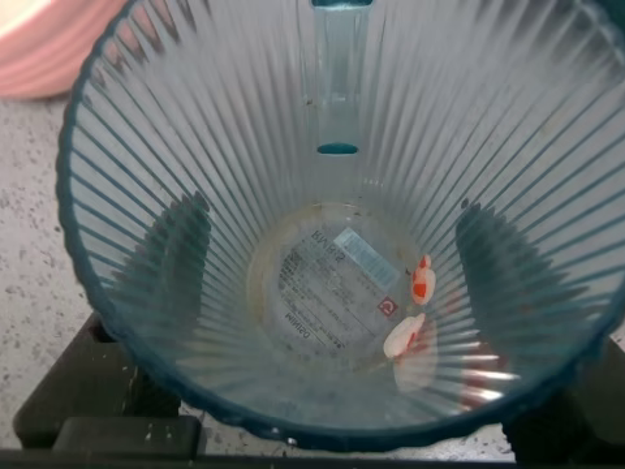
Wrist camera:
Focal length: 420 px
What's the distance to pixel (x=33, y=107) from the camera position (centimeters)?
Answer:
~22.9cm
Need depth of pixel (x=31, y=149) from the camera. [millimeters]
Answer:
~222mm
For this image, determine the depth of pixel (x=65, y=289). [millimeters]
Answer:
~200mm
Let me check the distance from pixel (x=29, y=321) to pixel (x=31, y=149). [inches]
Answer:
~3.7in
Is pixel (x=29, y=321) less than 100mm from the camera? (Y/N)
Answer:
N
